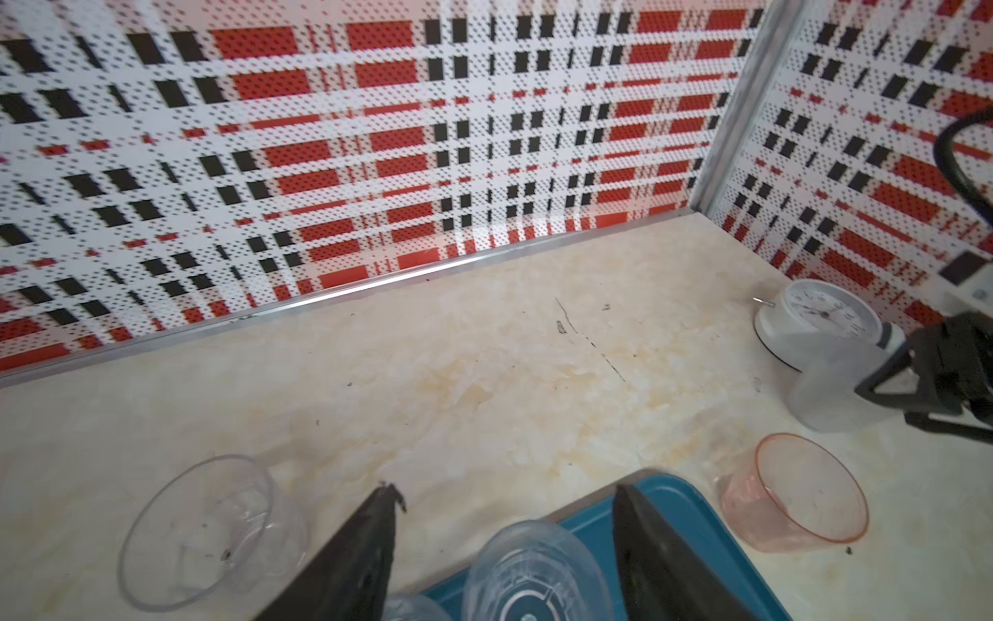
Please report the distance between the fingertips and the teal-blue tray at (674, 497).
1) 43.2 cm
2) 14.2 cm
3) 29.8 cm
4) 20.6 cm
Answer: 3)
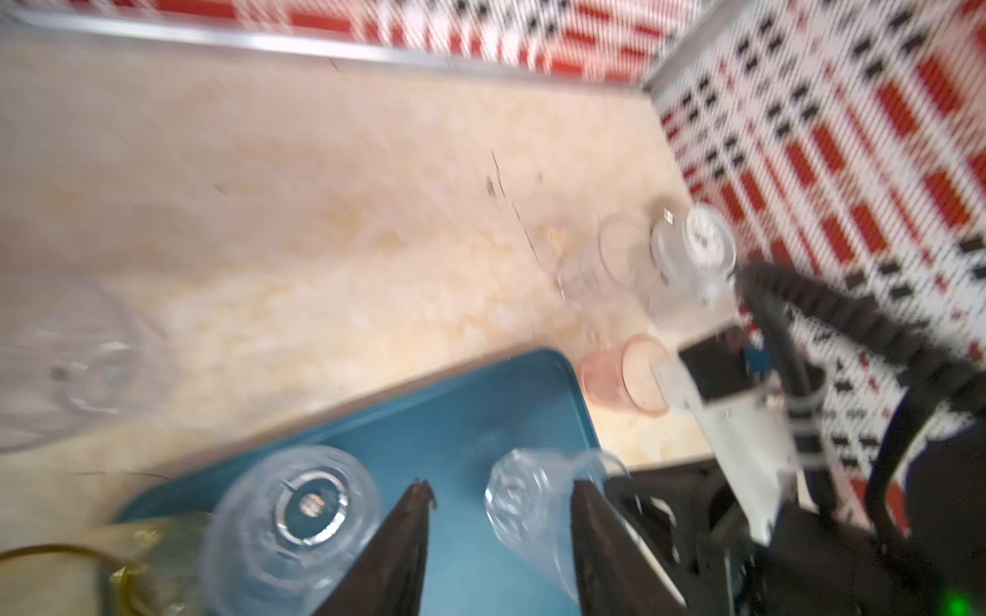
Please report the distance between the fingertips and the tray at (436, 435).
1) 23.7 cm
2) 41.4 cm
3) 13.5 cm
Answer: 1)
